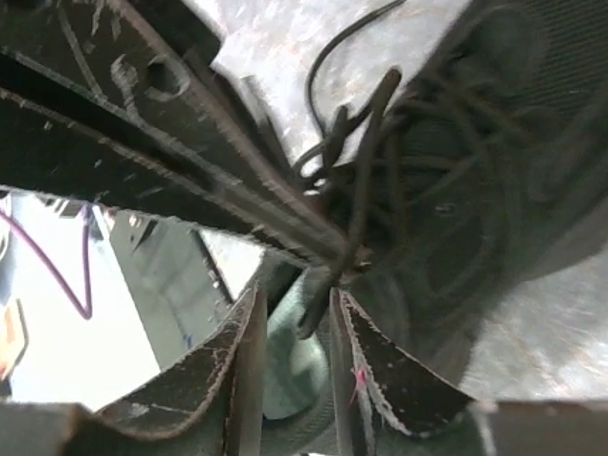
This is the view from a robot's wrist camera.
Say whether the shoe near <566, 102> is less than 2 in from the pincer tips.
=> no
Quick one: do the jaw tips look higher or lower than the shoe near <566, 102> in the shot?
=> lower
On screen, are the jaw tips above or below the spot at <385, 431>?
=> above
